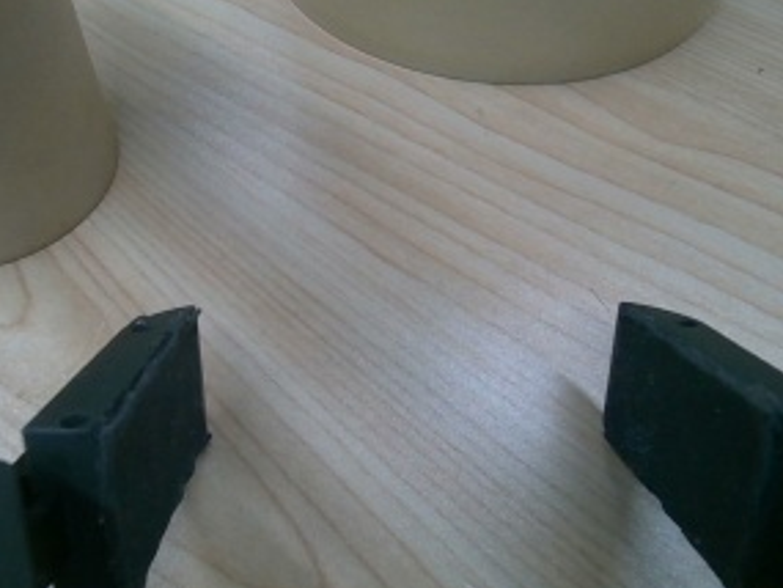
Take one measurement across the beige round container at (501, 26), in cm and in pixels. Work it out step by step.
Real size ≈ 9.6 cm
Opposite edges: (322, 26), (699, 26)
Apparent size = 699 − 322 = 377 px
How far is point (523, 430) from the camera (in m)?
0.104
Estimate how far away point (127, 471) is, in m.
0.065
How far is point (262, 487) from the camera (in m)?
0.098
